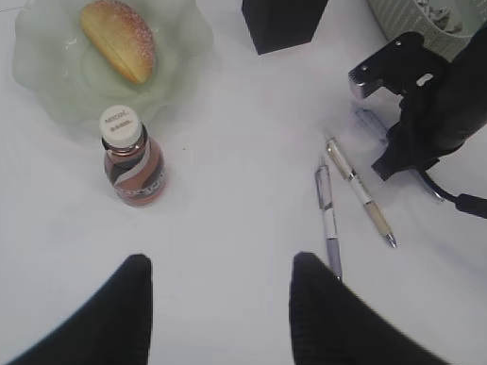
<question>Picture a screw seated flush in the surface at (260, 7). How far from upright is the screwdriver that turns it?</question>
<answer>Around 88 deg.</answer>
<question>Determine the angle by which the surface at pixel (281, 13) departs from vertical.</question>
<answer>Around 2 deg.</answer>
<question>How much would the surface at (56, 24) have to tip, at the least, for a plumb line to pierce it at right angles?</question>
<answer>Around 54 deg.</answer>
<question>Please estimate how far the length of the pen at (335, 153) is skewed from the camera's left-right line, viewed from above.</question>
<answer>Around 62 deg.</answer>
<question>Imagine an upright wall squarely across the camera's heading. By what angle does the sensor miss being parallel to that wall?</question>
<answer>Around 72 deg.</answer>
